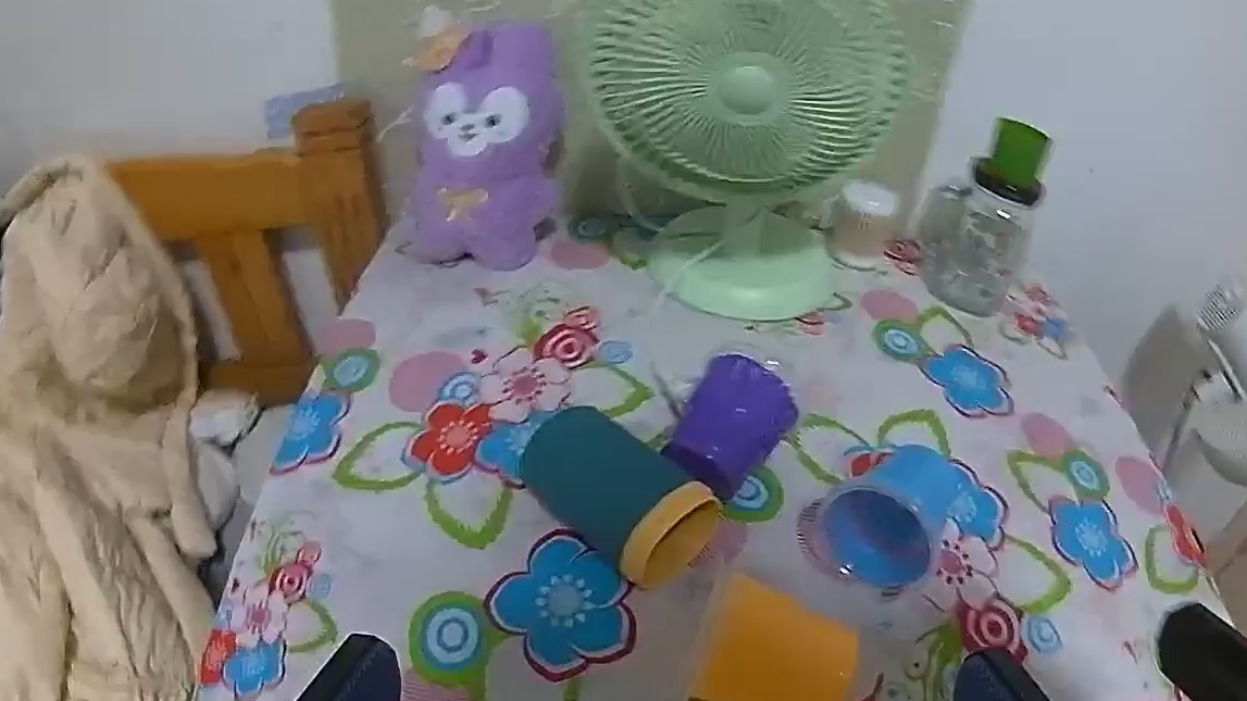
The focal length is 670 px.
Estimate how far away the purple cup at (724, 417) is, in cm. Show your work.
Actual span ~ 5.9 cm
Edges: (692, 391), (768, 453)
Apparent span = sqrt((768 - 692)**2 + (453 - 391)**2) = 98 px
Depth = focal length * actual span / apparent span = 670 * 5.9 / 98 = 40.3 cm
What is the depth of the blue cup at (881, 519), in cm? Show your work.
Actual span ~ 8.6 cm
Edges: (859, 579), (909, 446)
Apparent span = sqrt((909 - 859)**2 + (579 - 446)**2) = 142 px
Depth = focal length * actual span / apparent span = 670 * 8.6 / 142 = 40.6 cm
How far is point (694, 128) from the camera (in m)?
0.399
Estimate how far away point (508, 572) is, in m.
0.375
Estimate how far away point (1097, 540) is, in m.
0.417
